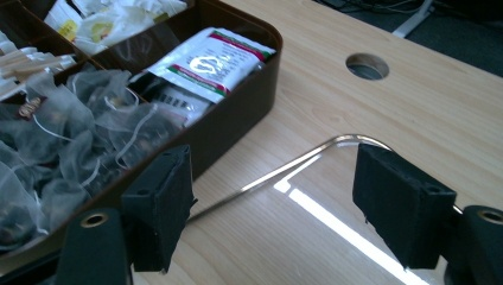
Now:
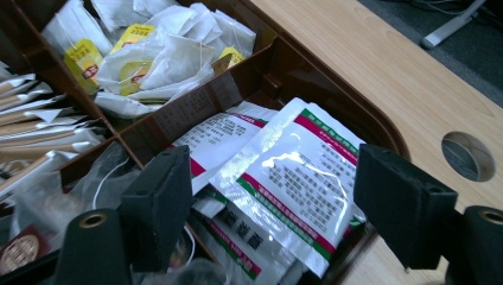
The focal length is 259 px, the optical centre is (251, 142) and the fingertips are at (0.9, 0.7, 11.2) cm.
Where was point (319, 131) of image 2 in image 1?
[223, 38]
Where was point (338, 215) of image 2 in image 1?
[231, 73]
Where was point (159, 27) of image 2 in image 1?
[115, 2]
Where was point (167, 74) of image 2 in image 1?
[125, 31]
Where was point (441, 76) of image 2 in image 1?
[357, 27]
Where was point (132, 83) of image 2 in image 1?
[100, 39]
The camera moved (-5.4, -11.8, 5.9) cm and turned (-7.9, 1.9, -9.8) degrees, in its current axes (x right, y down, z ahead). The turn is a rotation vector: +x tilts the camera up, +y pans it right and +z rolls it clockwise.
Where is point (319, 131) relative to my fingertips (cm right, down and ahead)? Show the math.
Match in image 1: (223, 38)
Lens distortion: small
Without the rotation = (223, 38) rotated by (7.9, -1.9, 9.8) degrees = (235, -11)
Parallax in y = -11 − 131 = -142 px
Pixels from centre = -11 − 142 = -153 px
Depth = (focal length × move down − pixels from centre × move ahead) / parallax = (259 × (-11.8) − (-153) × 5.9) / (-142) = (-3056.2 − (-902.7)) / (-142) = -2153.5 / (-142) = 15.2 cm
Right of the camera = (x − centre x) × depth / focal length = (319 − 251) × 15.2 / 259 = 4.0 cm
Down from the camera = (y − centre y) × depth / focal length = (131 − 142) × 15.2 / 259 = -0.6 cm
Offset = (right, down, depth) − fingertips = (4.0, -0.6, 15.2) − (0.9, 0.7, 11.2) = (3.1, -1.3, 4.0) cm
If I closed now, would that point be between the fingertips? no
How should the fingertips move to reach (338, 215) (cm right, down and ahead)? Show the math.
Match in image 1: (231, 73)
Lens distortion: small
Without the rotation = (231, 73) rotated by (7.9, -1.9, 9.8) degrees = (237, 30)
Parallax in y = 30 − 215 = -185 px
Pixels from centre = 30 − 142 = -112 px
Depth = (focal length × move down − pixels from centre × move ahead) / parallax = (259 × (-11.8) − (-112) × 5.9) / (-185) = (-3056.2 − (-660.8)) / (-185) = -2395.4 / (-185) = 12.9 cm
Right of the camera = (x − centre x) × depth / focal length = (338 − 251) × 12.9 / 259 = 4.3 cm
Down from the camera = (y − centre y) × depth / focal length = (215 − 142) × 12.9 / 259 = 3.6 cm
Offset = (right, down, depth) − fingertips = (4.3, 3.6, 12.9) − (0.9, 0.7, 11.2) = (3.4, 2.9, 1.7) cm
If I closed now, would that point be between the fingertips? no
